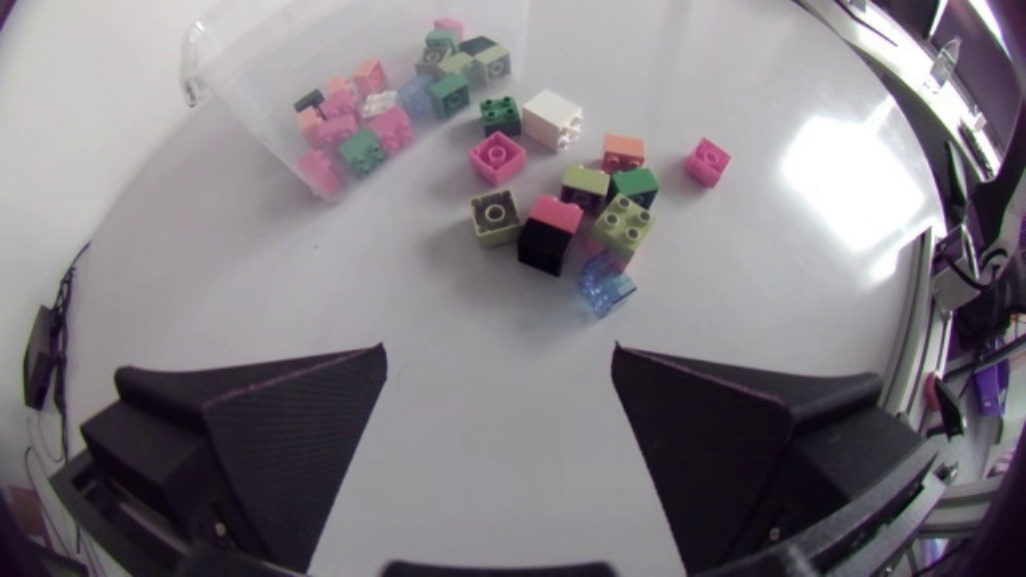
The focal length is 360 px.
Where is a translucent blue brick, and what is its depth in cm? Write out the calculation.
Location: (606, 287)
Opposite edges: (586, 262), (618, 302)
Apparent size = sqrt((618 - 586)^2 + (302 - 262)^2) = 51 px
Actual size ≈ 3.1 cm
Distance = focal length * actual size / apparent size = 360 * 3.1 / 51 = 21.9 cm
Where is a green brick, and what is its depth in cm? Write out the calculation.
Location: (621, 226)
Opposite edges: (602, 213), (642, 240)
Apparent size = sqrt((642 - 602)^2 + (240 - 213)^2) = 48 px
Actual size ≈ 3.0 cm
Distance = focal length * actual size / apparent size = 360 * 3.0 / 48 = 22.5 cm
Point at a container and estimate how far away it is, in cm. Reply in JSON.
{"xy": [268, 47], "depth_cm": 13.7}
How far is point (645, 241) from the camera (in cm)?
25.4
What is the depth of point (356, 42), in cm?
18.6
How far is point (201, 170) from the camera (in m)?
0.34
